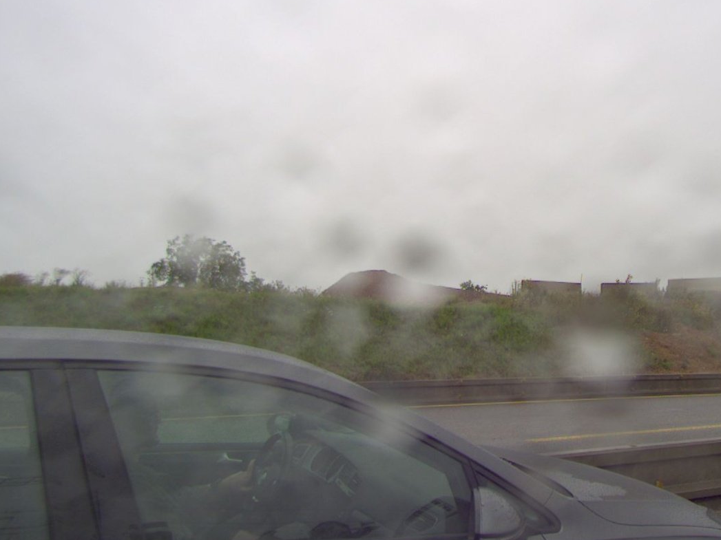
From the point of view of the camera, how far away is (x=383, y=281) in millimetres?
38678

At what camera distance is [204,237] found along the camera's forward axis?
68404 millimetres

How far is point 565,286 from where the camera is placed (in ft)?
107

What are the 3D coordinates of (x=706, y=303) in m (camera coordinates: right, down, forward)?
(17.35, 1.57, 32.19)

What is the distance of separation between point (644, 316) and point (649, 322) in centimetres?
52

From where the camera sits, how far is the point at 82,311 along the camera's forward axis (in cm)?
1905

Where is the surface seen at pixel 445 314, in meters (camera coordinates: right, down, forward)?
(3.00, 1.50, 23.39)

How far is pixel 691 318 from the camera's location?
28052 mm

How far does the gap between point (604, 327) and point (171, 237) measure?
50.6m

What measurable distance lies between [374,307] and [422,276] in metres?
17.9

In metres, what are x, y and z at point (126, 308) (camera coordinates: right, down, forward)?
(-6.36, 1.07, 19.56)

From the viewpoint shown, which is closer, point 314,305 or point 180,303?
point 180,303

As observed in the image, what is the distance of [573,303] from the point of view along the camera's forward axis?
2656 centimetres

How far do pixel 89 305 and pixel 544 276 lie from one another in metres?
21.1

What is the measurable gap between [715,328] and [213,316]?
68.5 feet

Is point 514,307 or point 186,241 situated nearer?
point 514,307

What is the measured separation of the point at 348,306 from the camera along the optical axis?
74.0 ft

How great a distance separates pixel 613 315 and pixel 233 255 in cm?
4894

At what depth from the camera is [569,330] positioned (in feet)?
78.3

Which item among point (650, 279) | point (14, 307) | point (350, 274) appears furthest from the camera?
point (350, 274)

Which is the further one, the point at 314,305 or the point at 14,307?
the point at 314,305

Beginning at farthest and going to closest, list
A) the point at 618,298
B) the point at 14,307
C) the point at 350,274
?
the point at 350,274 → the point at 618,298 → the point at 14,307

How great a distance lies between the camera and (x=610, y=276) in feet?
98.0
